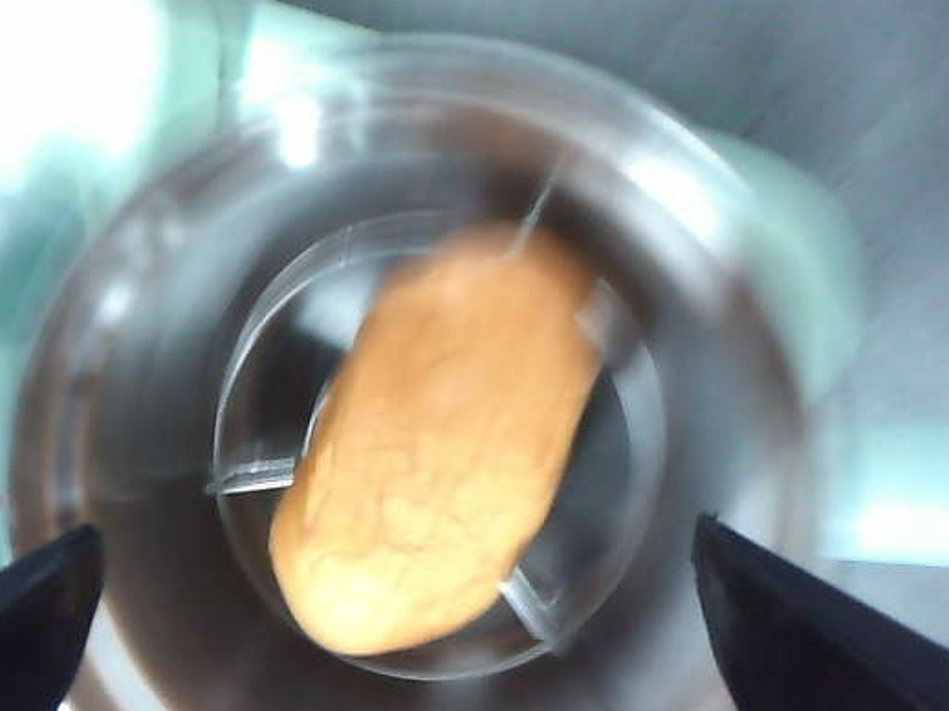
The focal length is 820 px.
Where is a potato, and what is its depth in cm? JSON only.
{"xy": [425, 482], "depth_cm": 18.9}
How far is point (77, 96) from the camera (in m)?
0.211
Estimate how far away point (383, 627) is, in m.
0.193
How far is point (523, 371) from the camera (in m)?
0.189
